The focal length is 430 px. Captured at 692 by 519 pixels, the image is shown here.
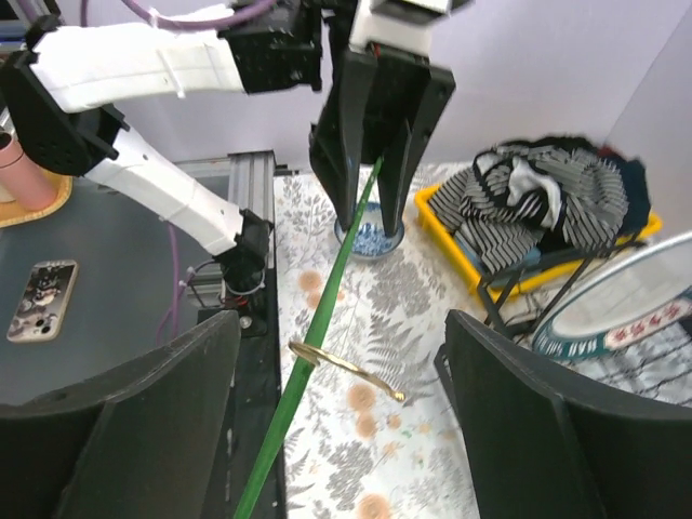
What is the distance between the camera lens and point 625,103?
879 millimetres

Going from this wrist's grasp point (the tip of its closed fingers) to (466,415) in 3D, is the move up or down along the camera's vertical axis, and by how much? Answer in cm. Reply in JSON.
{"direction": "down", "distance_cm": 2.4}

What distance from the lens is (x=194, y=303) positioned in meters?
0.703

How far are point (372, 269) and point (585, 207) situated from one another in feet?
1.127

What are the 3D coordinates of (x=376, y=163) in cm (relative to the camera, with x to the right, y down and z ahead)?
(2.6, -8.5, 36.1)

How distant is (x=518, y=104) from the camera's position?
0.859 meters

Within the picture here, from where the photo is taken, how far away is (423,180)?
34.51 inches

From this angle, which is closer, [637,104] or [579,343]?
[579,343]

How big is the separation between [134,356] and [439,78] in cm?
59.3

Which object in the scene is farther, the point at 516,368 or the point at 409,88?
the point at 409,88

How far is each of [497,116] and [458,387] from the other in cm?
87.0

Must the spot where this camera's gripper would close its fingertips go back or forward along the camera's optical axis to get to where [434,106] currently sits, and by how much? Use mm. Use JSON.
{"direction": "forward", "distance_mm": 158}

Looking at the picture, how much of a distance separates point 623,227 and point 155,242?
810 millimetres

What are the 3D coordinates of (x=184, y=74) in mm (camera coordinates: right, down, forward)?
(-145, -170, 377)

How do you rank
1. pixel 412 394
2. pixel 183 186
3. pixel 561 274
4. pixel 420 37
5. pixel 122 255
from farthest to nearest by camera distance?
pixel 122 255
pixel 561 274
pixel 412 394
pixel 183 186
pixel 420 37

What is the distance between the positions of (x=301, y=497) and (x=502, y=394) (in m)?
0.533

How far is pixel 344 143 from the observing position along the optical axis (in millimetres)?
295

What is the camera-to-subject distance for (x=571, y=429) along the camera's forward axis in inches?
2.58

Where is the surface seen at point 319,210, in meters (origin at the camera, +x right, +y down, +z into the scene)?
(-0.052, -0.104, 0.822)

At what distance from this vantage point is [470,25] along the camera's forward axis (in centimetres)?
71.6

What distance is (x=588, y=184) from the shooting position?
0.633m

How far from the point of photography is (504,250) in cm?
66.4

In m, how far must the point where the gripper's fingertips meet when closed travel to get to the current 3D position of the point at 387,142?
0.236

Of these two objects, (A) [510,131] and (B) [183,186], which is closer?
(B) [183,186]

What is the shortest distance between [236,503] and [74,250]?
0.532m

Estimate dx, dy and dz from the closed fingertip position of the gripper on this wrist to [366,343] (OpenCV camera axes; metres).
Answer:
(0.032, 0.104, 0.516)

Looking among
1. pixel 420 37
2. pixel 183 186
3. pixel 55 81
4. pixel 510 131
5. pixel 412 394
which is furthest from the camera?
pixel 510 131
